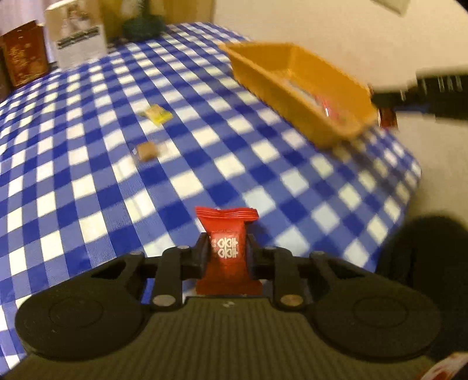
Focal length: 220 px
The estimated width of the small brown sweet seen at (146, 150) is 2.4 cm.
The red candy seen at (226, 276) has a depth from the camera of 13.4 cm.
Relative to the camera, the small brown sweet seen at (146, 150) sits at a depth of 23.7 cm.
